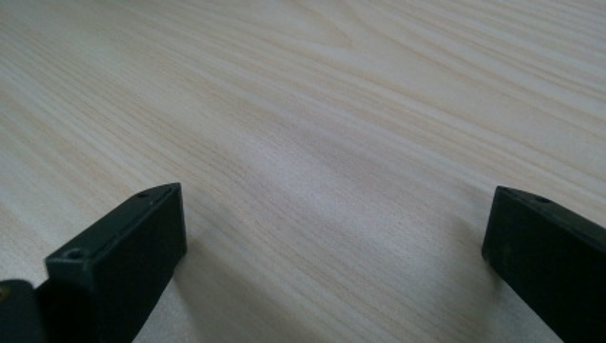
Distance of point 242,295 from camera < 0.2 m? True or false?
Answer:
True.
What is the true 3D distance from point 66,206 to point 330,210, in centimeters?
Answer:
8.9 cm.
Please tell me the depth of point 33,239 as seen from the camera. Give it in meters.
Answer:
0.099 m.
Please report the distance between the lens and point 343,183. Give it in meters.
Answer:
0.107 m.
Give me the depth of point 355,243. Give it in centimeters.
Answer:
9.8 cm.
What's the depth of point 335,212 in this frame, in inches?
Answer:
4.0 in.
